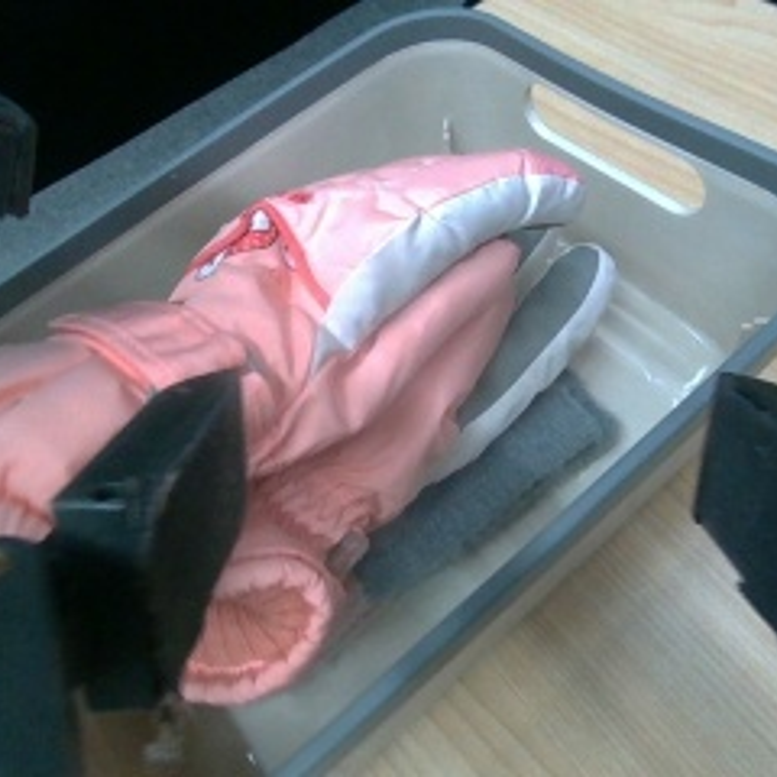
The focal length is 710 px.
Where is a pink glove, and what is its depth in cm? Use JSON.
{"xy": [344, 490], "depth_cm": 19.5}
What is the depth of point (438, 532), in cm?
24.0
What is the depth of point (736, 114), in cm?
34.1
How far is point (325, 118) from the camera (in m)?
0.281
